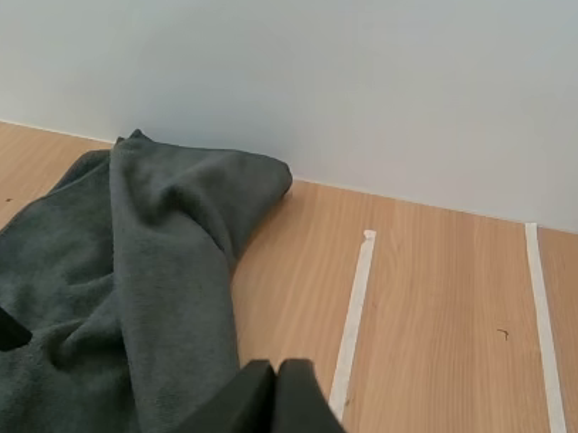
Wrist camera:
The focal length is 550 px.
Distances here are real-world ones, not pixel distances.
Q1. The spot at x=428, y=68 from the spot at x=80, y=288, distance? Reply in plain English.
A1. About 0.339 metres, straight-line.

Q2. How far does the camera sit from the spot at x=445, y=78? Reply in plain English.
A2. Depth: 0.476 metres.

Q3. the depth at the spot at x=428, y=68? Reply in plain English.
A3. I'd estimate 0.474 metres.

